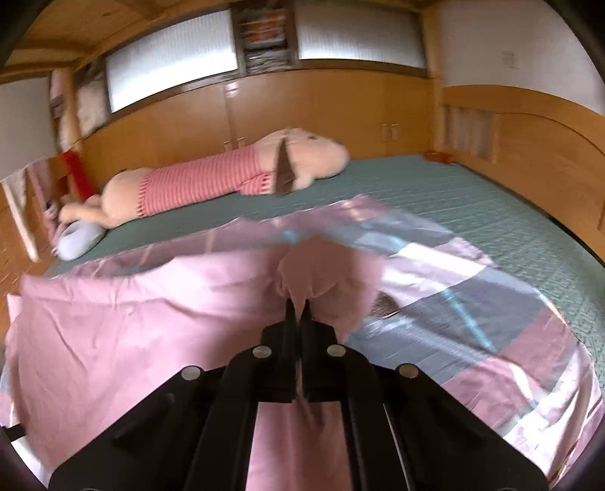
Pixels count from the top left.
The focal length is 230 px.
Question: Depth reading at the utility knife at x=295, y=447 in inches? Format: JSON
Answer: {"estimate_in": null}

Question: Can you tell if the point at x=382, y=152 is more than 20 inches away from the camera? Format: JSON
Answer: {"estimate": true}

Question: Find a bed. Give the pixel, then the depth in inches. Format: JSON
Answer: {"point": [472, 196], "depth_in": 25.6}

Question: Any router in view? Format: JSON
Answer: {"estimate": false}

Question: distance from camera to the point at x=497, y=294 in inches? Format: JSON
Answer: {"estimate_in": 11.8}

